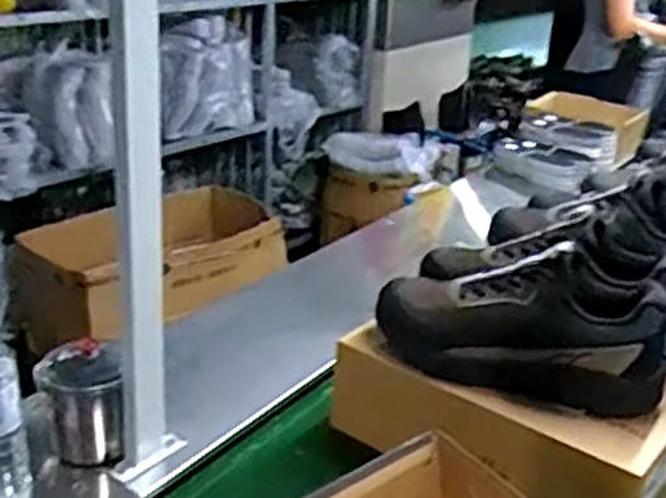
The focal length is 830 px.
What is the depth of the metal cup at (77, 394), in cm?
91.4
